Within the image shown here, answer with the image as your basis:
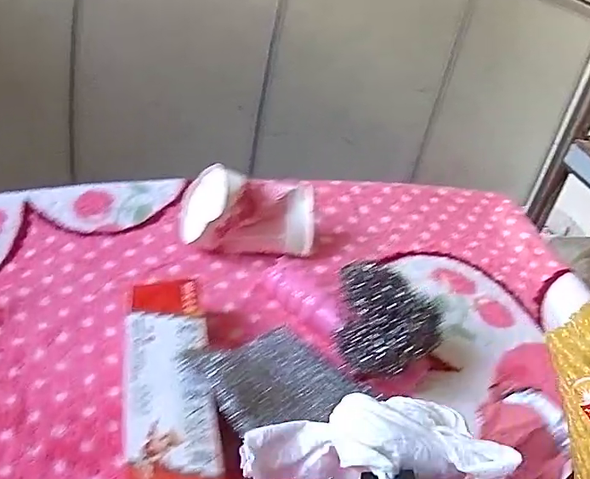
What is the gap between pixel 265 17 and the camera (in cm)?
98.5

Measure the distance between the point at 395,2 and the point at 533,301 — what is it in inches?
33.35

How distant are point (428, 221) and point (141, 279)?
0.771 feet

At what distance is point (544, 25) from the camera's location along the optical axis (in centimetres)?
108.3

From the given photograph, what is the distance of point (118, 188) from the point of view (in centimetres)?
38.3

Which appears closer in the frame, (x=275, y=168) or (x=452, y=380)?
(x=452, y=380)

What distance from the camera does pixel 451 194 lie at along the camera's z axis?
464mm

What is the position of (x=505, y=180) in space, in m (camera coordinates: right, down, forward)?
(0.559, -0.177, 1.342)

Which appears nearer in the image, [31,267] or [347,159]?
[31,267]

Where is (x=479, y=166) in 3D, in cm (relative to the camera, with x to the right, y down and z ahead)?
(46.8, -20.4, 129.8)

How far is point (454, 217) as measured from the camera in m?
0.437

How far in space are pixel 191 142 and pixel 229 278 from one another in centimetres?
83.4

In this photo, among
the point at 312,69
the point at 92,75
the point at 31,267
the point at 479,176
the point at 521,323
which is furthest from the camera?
the point at 479,176

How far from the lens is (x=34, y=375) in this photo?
24.6cm

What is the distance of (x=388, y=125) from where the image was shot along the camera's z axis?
1181 millimetres

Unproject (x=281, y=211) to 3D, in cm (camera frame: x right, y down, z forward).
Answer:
(-0.9, -2.0, 36.0)

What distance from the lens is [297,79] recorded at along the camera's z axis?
3.537ft

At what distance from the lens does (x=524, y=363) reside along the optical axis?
1.011 feet

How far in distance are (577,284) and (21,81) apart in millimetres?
1027

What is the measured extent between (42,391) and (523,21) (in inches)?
47.44

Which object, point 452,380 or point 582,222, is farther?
point 582,222

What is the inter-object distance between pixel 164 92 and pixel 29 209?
736 mm

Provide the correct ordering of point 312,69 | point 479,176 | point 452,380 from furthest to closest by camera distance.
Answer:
point 479,176 → point 312,69 → point 452,380
